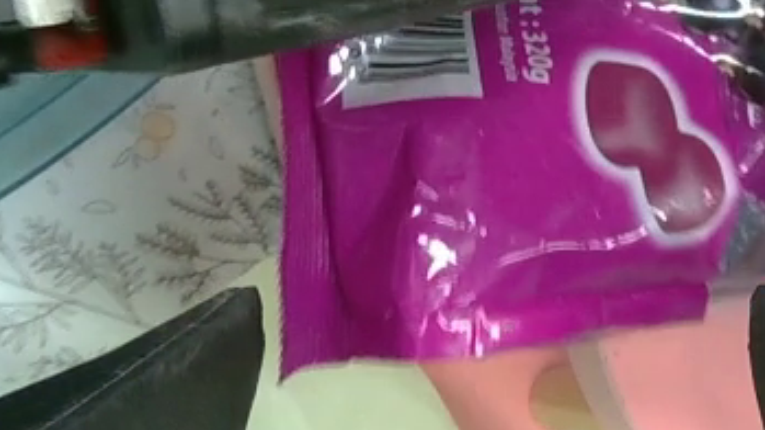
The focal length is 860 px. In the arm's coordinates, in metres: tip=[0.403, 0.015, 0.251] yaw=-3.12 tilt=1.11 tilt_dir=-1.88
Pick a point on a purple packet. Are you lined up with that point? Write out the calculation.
Purple packet: at (551, 167)
Spot straight below the gripper: (503, 309)
Error right in the image ~ -0.001 m
Error up in the image ~ 0.023 m
Image right, in the arm's axes = (cos(yaw), sin(yaw)) = (cos(-3.12), sin(-3.12)) = (-1.000, -0.022)
Image up, in the arm's axes = (-sin(yaw), cos(yaw)) = (0.022, -1.000)
Move = error right * image right + error up * image up = -0.001 * (-1.000, -0.022) + 0.023 * (0.022, -1.000) = (0.002, -0.023) m
Target = tip + move = (0.403, 0.015) + (0.002, -0.023) = (0.405, -0.008) m
Length of the move = sqrt(0.002**2 + (-0.023)**2) = 0.023 m
Lined up (within 0.02 m)? 0.023 >= 0.02, so no
